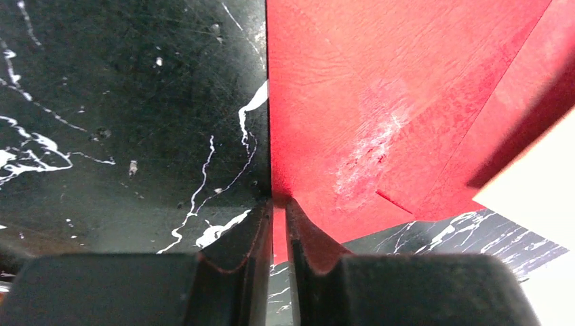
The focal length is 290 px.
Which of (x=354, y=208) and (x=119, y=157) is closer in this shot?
(x=119, y=157)

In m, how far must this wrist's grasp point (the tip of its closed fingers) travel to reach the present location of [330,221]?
0.048

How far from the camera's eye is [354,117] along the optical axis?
12.3 centimetres

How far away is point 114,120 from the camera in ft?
0.305

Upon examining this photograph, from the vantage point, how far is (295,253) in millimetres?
81

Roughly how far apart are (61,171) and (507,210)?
22.6 centimetres

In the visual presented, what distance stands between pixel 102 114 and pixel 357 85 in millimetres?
88

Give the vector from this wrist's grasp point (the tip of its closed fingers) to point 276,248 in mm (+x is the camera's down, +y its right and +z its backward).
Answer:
(35, -1, -38)

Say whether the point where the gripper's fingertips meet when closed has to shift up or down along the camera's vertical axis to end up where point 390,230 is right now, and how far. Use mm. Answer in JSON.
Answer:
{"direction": "down", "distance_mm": 32}

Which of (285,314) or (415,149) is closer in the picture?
(415,149)

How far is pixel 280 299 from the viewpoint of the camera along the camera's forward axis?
26.9 centimetres

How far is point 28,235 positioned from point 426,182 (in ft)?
0.668

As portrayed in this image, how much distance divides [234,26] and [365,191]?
119 mm

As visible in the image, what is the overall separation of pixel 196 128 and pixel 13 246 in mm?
95

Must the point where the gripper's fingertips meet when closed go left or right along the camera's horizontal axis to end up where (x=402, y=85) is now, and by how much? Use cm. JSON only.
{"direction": "right", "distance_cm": 5.1}

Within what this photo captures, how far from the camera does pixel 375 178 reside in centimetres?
16.1

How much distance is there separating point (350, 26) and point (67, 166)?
10.6 centimetres

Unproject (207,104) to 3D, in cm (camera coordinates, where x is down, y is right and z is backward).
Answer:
(-2.1, -2.5, -9.9)

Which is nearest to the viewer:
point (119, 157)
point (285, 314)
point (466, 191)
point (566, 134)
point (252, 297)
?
point (252, 297)

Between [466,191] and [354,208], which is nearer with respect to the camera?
[354,208]

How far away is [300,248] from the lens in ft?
0.272

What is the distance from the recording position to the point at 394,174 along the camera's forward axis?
16.3cm

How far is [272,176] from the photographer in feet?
0.444

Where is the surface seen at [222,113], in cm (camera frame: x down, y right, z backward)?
(-1.8, -2.1, -10.3)

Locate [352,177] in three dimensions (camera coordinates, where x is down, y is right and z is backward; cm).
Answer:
(0.6, 3.7, -15.4)

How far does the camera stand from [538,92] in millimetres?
144

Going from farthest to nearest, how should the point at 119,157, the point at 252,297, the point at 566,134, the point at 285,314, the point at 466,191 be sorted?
the point at 285,314
the point at 466,191
the point at 566,134
the point at 119,157
the point at 252,297
